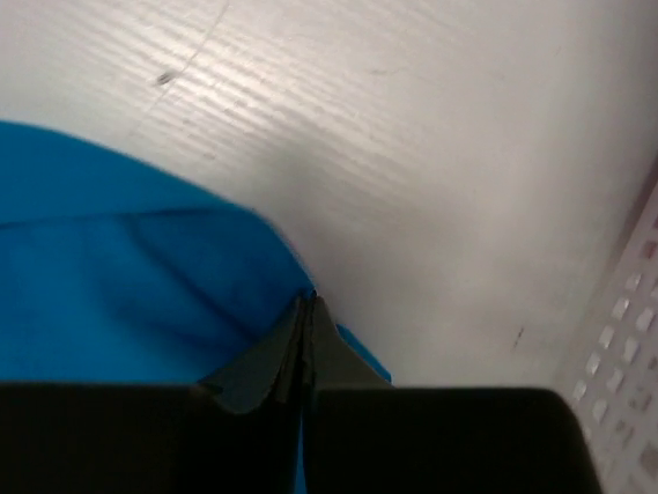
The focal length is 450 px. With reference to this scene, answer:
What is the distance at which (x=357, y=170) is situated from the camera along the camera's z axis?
156 millimetres

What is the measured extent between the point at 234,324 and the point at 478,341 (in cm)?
9.2

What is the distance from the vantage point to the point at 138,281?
151 mm

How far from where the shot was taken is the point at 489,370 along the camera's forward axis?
0.575ft

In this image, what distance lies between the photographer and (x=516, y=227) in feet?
0.54

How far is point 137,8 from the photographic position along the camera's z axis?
0.14m

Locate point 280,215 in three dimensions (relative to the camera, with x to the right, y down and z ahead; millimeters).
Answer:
(-17, -11, 156)

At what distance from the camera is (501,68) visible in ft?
0.51

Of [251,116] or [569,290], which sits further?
[569,290]

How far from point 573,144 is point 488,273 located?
0.180 feet

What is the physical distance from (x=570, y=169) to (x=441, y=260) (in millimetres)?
57

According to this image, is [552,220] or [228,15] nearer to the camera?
[228,15]

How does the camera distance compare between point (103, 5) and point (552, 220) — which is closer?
point (103, 5)

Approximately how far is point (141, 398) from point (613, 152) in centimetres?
18.2

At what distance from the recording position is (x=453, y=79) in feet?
0.50

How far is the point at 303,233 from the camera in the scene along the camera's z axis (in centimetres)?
15.8

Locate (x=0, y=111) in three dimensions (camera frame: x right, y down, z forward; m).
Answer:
(-0.103, -0.043, 0.141)

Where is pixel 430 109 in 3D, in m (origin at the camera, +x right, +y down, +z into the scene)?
(0.035, -0.047, 0.155)

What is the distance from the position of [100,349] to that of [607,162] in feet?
0.63

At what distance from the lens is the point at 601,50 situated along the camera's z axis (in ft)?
0.52

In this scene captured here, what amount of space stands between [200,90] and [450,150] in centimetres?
8.6
